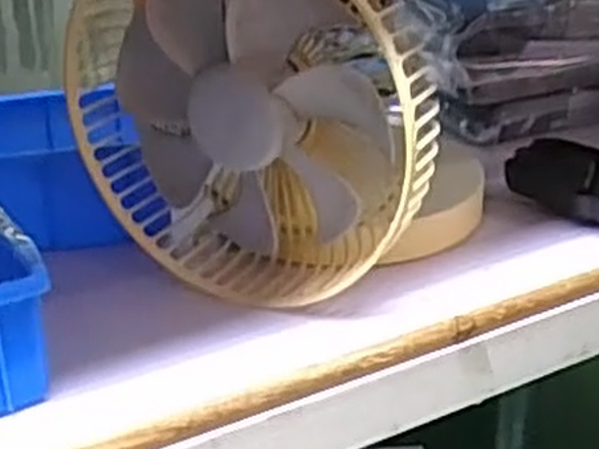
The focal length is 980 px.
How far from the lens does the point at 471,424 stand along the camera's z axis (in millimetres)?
1075

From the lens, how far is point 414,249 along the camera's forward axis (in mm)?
566

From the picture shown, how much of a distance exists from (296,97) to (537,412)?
2.168 feet

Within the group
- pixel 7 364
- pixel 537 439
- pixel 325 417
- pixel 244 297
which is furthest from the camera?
pixel 537 439

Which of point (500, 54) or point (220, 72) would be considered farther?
point (500, 54)

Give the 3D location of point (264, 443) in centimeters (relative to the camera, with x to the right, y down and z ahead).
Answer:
(-1.6, 10.2, 45.6)

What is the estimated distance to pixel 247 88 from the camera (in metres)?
0.47

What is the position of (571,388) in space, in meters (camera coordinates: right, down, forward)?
(0.273, 0.165, 0.991)

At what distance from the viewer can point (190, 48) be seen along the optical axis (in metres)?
0.47

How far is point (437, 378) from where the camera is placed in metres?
0.50

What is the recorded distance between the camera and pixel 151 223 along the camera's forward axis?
0.54 m

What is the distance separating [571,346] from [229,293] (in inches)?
7.38

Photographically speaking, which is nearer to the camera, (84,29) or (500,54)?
(84,29)

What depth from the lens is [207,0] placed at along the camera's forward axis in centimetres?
46.5

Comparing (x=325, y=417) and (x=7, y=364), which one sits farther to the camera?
(x=325, y=417)

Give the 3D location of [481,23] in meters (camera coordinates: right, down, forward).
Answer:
(0.124, -0.137, 0.672)

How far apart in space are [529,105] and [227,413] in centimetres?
37.1

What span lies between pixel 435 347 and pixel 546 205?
148 mm

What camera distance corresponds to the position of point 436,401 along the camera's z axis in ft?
1.62

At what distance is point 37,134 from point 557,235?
1.147 feet

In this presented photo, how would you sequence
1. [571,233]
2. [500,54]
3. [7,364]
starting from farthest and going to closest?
1. [500,54]
2. [571,233]
3. [7,364]

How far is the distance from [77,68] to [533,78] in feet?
1.09

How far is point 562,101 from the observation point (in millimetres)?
719
